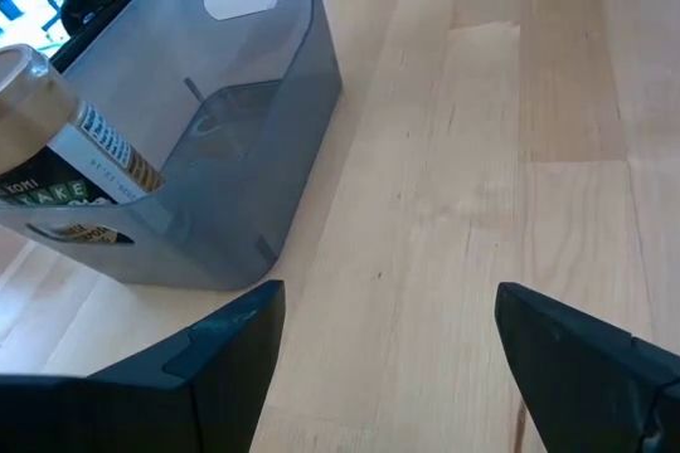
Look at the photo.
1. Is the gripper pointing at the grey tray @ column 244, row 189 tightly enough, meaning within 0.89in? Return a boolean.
false
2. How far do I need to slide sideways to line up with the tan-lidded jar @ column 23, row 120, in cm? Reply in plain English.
The side offset from the fingertips to the tan-lidded jar @ column 23, row 120 works out to 13.4cm left.
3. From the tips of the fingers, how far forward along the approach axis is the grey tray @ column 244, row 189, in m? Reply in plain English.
The gripper's remaining advance to be level with the grey tray @ column 244, row 189 is 0.079m.
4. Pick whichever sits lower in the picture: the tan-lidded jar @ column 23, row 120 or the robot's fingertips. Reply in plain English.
The robot's fingertips are lower in the picture.
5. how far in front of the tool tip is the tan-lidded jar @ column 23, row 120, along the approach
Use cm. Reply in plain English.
The remaining forward travel before the fingers are even with the tan-lidded jar @ column 23, row 120 is 6.4cm.
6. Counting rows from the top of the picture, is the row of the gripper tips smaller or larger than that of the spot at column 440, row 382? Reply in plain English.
The row number is smaller for the gripper tips.
